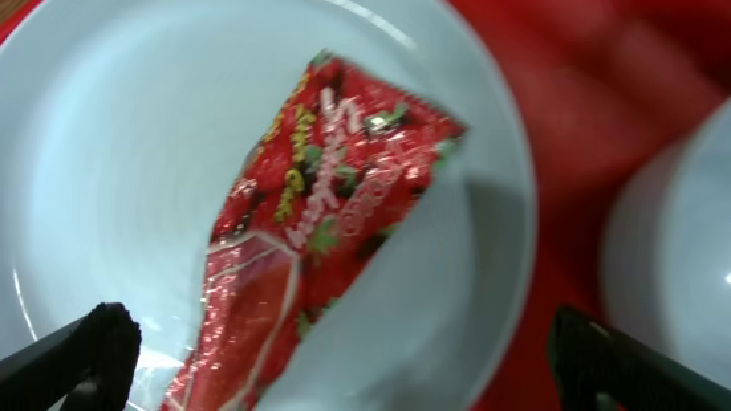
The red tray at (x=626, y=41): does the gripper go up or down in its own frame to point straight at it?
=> The gripper should go up.
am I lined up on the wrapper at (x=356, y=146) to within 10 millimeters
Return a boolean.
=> False
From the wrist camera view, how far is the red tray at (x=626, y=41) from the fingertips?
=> 148 millimeters in a straight line.
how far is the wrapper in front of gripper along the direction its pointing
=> I'd say 56 millimeters.
